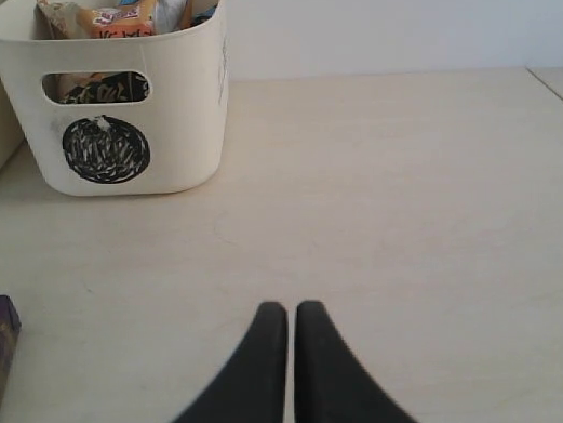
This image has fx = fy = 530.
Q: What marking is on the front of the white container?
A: It has a scribbled black circle on it.
Q: The point at (469, 171) or the point at (187, 101): which one is nearer the camera?
A: the point at (187, 101)
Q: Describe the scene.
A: A pale, mostly empty tabletop stretches across the view, with a white bin holding packaged items at the upper left. A dark object is partly visible at the left edge. The gripper's two dark fingers reach in from the bottom.
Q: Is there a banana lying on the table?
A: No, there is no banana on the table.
Q: Is the point at (134, 333) nearer to the point the photo was taken from than the point at (178, 163)?
A: yes
